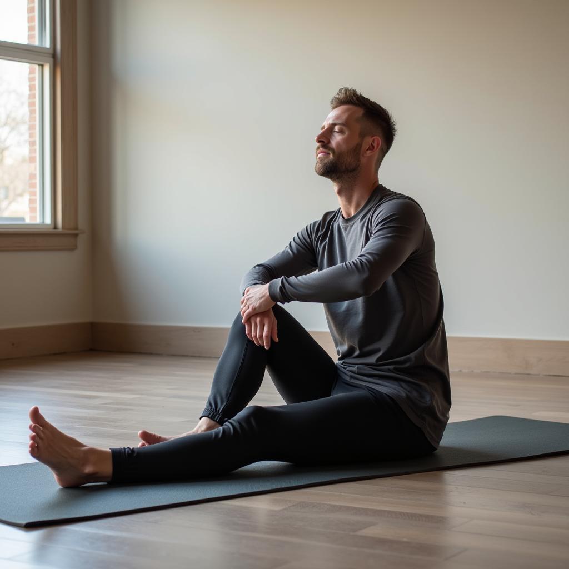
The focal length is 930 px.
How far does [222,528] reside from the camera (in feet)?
6.02

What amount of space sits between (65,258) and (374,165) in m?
3.51

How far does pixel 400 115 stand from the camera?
4820 mm

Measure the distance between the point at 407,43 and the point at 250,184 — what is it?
1.17m

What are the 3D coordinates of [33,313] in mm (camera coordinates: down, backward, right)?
(169, -5484, -1487)

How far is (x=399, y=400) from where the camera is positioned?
2.33 m

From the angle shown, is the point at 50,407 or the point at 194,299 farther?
the point at 194,299

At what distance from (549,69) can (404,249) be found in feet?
8.31

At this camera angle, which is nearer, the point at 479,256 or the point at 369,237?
the point at 369,237

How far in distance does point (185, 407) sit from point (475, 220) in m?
1.92

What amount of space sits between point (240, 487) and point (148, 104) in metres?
3.83

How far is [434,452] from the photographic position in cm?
261

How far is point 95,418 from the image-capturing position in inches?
128

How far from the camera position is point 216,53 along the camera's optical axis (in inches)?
210

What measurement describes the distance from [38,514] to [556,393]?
2.63 m

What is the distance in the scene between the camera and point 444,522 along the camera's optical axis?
74.6 inches

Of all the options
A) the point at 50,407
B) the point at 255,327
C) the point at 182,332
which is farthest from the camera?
the point at 182,332

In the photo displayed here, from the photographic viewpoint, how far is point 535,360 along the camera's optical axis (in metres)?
4.53

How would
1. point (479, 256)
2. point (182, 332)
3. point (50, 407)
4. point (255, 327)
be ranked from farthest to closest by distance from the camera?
point (182, 332), point (479, 256), point (50, 407), point (255, 327)

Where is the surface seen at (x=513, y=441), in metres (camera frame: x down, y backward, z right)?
(0.48, -2.81, 0.69)

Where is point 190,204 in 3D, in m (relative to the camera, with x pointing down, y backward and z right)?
(-0.47, -5.46, -0.55)

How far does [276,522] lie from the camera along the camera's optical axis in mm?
1884
